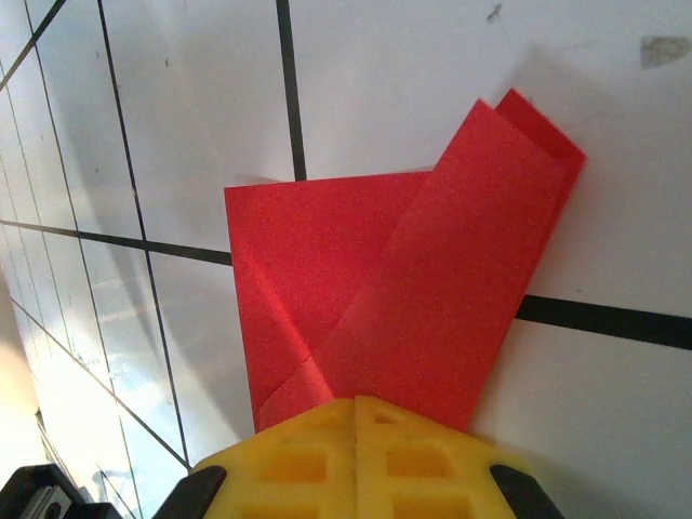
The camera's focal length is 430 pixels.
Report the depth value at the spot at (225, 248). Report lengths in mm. 122
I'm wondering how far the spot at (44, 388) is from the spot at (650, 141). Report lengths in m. 0.61
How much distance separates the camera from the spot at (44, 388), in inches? 19
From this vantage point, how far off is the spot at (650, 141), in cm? 5
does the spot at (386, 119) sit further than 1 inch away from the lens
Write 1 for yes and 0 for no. 1
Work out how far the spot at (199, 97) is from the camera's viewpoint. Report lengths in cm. 11
